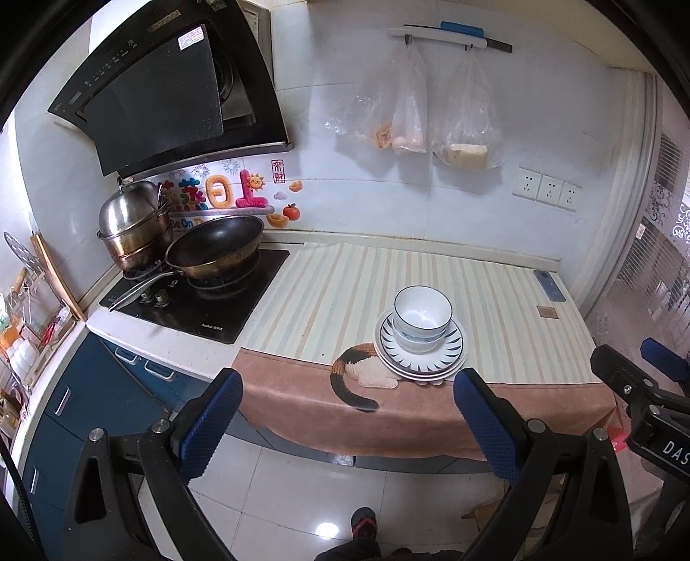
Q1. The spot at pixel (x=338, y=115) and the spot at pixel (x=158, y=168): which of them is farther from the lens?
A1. The spot at pixel (x=158, y=168) is further.

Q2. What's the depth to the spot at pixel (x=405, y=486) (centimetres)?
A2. That's 91.3cm.

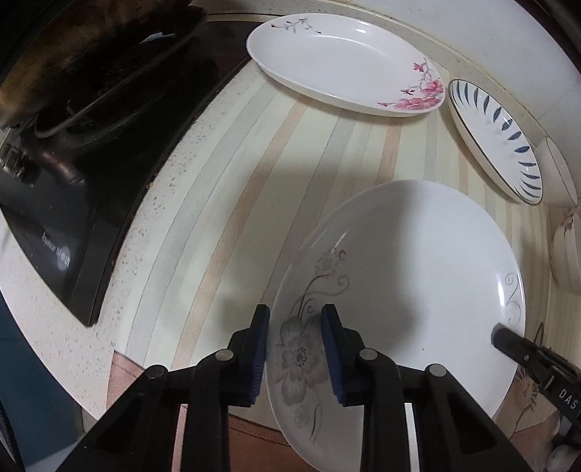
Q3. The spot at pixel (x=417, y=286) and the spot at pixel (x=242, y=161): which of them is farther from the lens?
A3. The spot at pixel (x=242, y=161) is further.

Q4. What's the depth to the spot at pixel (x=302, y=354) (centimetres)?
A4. That's 11.3cm.

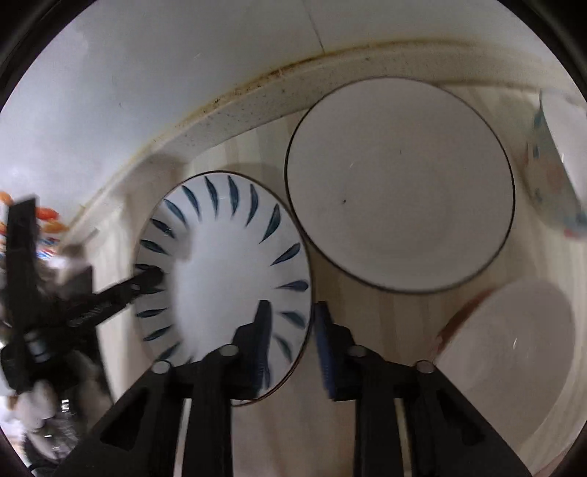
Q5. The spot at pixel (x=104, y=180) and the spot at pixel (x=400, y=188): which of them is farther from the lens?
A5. The spot at pixel (x=104, y=180) is further.

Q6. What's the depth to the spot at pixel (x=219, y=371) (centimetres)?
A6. That's 6.6cm.

